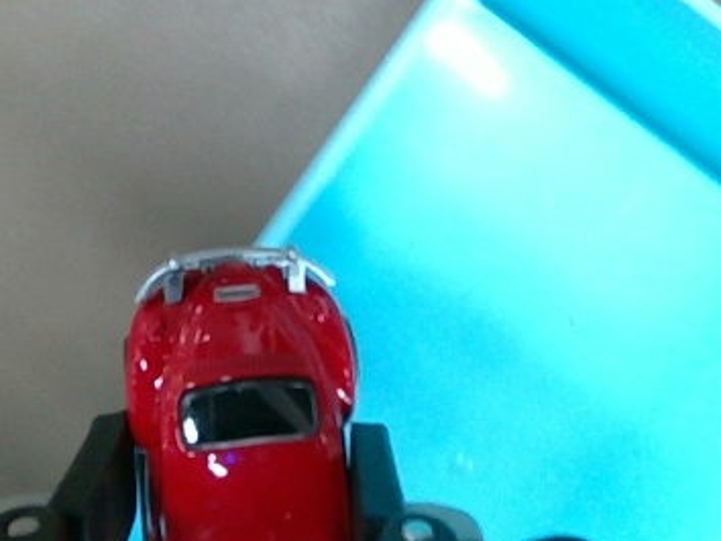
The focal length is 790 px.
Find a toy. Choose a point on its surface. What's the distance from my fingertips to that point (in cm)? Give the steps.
Where the fingertips would meet: pixel (246, 466), depth ≈ 16.4 cm
Toy: pixel (241, 358), depth ≈ 14.7 cm
Forward = object depth − fingertip depth = 14.7 − 16.4 = -1.7 cm
Right of the fingertips ≈ 0.0 cm
Down from the fingertips ≈ -2.6 cm
Total distance = √(forward² + right² + down²) = √((-1.7)² + 0.0² + (-2.6)²) = 3.1 cm
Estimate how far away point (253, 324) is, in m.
0.152
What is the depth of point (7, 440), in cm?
31.0
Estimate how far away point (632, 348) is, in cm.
29.9
